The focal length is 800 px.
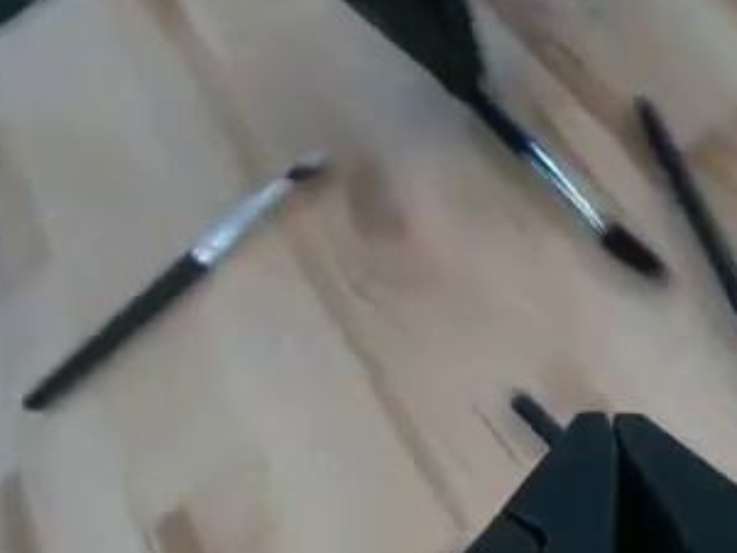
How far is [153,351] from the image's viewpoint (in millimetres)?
282

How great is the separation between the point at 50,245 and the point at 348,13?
14.8 cm

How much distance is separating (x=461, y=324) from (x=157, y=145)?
160mm

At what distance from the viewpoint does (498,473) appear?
0.19m

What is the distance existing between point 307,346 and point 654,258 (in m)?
0.11

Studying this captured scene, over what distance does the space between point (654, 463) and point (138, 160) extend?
0.28m

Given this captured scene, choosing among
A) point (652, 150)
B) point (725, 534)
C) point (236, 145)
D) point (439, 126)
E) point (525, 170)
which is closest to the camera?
point (725, 534)

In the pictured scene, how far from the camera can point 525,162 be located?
0.22m

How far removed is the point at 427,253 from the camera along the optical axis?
9.06 inches

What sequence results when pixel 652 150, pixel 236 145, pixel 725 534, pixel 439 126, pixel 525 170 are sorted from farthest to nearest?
pixel 236 145 → pixel 439 126 → pixel 525 170 → pixel 652 150 → pixel 725 534

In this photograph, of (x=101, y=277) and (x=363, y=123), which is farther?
(x=101, y=277)

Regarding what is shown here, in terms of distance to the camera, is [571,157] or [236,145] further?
[236,145]

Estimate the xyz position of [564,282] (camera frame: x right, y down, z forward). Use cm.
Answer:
(5.0, 0.1, 20.0)

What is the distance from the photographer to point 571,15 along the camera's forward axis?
0.754ft

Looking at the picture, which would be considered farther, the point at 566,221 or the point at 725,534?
the point at 566,221

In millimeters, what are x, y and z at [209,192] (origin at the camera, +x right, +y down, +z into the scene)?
(-53, -29, 295)

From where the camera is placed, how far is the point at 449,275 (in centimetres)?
22.3

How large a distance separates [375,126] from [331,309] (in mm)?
61

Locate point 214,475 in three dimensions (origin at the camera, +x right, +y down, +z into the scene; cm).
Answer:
(-4.4, 5.9, 24.7)

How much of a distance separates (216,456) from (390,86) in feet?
0.41

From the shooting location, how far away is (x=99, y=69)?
1.194 feet

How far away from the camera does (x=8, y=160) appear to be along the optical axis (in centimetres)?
37.9

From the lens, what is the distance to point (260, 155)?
28.7cm
